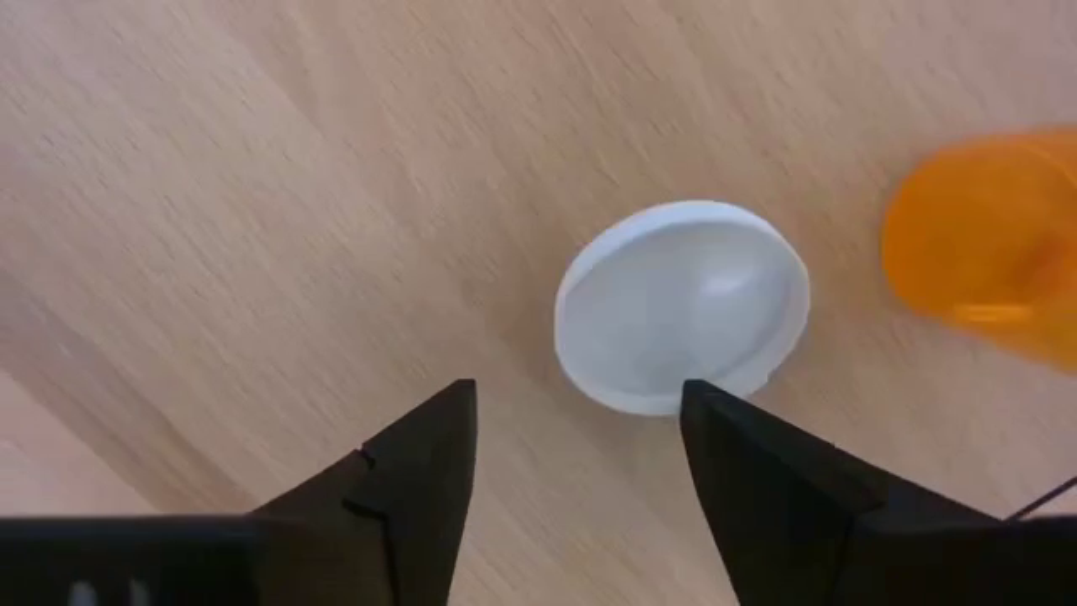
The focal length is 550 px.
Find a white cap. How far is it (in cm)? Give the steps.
Pixel: (682, 293)
Edge pixels: (556, 336), (806, 275)
Span in the image = √((806 - 556)² + (336 - 275)²) = 257 px
Real span ≈ 4.7 cm
Depth = focal length × real span / span in the image = 550 × 4.7 / 257 = 10.1 cm
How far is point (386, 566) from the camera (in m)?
0.058
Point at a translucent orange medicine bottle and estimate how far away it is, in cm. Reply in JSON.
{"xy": [981, 216], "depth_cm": 9.2}
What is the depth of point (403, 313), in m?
0.119
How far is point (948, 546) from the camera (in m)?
0.047
